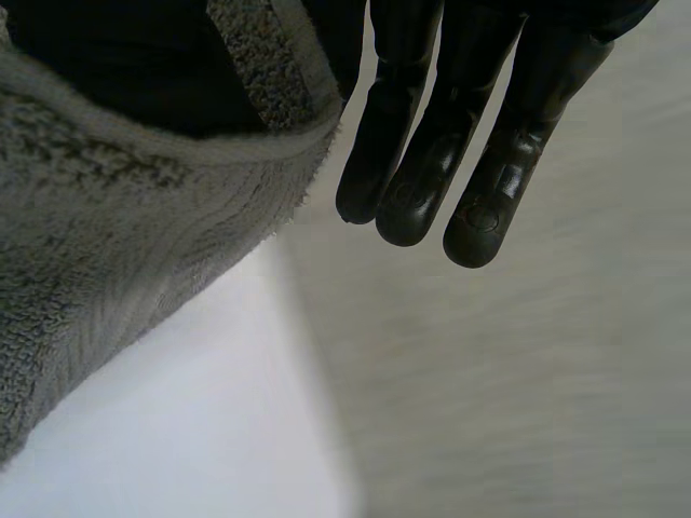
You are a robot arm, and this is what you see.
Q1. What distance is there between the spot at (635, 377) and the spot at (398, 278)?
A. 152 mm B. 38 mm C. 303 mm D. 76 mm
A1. C

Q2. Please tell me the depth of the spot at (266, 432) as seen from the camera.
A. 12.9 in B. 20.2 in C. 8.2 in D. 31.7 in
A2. B

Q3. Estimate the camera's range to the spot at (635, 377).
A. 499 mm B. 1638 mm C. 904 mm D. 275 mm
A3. A

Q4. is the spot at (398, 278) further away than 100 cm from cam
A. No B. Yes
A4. A

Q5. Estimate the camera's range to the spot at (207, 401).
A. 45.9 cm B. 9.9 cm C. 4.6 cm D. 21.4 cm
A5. A

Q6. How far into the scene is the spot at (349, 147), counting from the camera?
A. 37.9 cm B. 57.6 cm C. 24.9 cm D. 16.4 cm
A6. B

